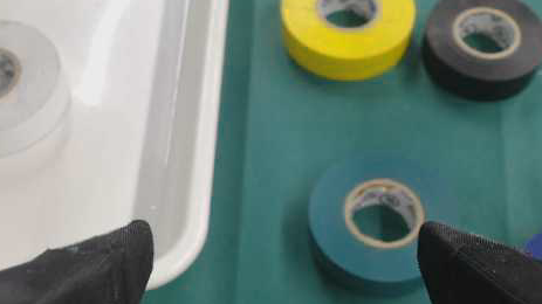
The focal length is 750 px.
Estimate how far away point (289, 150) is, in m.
0.386
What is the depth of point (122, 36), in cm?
42.1
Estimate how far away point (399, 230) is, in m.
0.362
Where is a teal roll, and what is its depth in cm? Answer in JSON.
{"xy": [368, 264], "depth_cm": 33.3}
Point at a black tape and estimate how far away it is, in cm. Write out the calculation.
Location: (461, 69)
Opposite edges: (426, 28), (541, 62)
Apparent span = √((541 − 426)² + (62 − 28)²) = 120 px
Real span ≈ 6.3 cm
Distance = focal length × real span / apparent span = 750 × 6.3 / 120 = 39.4 cm
